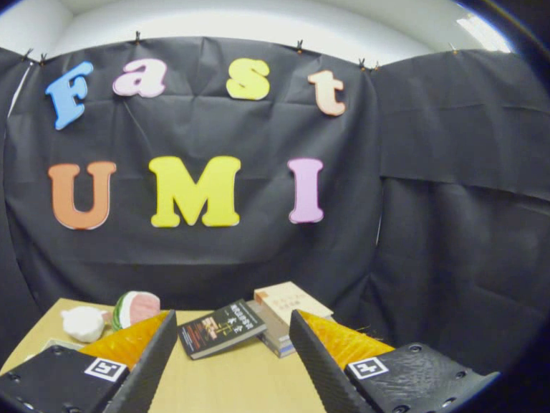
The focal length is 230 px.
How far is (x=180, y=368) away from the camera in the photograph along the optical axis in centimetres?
44.8

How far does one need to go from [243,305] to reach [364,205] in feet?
2.51

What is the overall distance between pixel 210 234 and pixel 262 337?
487mm

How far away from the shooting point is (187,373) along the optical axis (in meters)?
0.44

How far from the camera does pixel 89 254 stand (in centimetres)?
70.7

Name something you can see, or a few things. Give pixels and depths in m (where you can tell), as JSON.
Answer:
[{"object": "bare table", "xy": [234, 396]}, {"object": "square black-and-white marker tag", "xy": [105, 368]}, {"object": "dark book", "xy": [221, 329], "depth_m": 0.586}, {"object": "pale book", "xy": [293, 300], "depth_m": 0.720}]

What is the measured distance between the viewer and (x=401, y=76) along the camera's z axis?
866 millimetres

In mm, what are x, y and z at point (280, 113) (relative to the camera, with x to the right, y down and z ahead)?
(36, -461, 932)

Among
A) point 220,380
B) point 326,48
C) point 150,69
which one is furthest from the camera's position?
point 326,48

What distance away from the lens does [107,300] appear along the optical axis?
73.7 cm

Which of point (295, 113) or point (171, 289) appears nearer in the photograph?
point (171, 289)

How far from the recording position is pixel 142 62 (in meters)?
0.70

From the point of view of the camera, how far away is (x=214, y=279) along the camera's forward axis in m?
0.89

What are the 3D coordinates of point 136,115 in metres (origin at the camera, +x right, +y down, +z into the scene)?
(-0.536, -0.428, 0.733)

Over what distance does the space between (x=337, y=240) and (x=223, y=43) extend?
1219 millimetres

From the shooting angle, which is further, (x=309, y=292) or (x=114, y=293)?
(x=309, y=292)

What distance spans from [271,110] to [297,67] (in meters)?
0.35

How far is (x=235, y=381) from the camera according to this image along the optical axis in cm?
43.3
